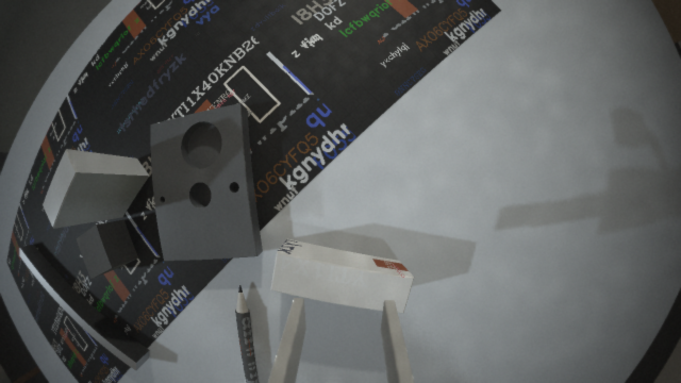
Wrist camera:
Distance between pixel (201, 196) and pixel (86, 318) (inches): 7.5 inches
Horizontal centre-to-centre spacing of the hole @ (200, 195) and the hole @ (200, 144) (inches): 1.3 inches
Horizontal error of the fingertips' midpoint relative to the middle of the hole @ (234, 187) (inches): 3.3 inches
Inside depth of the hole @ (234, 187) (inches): 0.4 inches
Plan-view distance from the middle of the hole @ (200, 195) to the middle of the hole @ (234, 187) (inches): 1.0 inches
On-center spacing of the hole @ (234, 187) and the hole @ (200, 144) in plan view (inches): 1.5 inches
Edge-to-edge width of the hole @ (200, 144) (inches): 1.3 inches
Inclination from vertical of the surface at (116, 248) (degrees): 0°
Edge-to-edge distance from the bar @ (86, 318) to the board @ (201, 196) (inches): 4.4 inches
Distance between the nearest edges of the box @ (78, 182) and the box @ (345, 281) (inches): 4.9 inches
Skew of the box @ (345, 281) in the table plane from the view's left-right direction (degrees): 12°
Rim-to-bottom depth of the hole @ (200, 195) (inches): 0.5 inches
